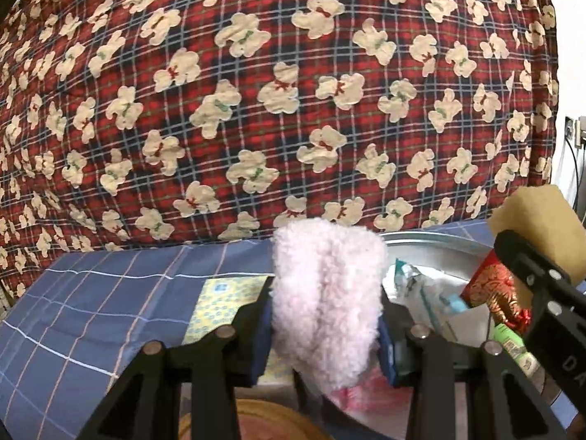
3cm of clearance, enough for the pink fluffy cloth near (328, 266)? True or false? False
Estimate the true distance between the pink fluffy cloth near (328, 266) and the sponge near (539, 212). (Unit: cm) 11.4
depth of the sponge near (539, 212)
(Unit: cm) 9.6
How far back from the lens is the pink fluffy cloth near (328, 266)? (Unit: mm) 104
